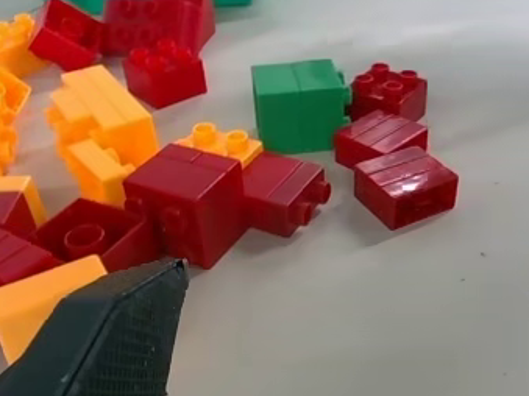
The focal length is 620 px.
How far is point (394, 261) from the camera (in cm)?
22.1
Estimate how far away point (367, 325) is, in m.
0.195
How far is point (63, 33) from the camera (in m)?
0.334
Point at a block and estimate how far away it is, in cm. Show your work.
Location: (301, 105)
Edge pixels: (255, 110), (349, 103)
Apparent size = √((349 − 255)² + (110 − 103)²) = 94 px
Real size ≈ 4.1 cm
Distance from the camera = focal length × real size / apparent size = 620 × 4.1 / 94 = 27.0 cm
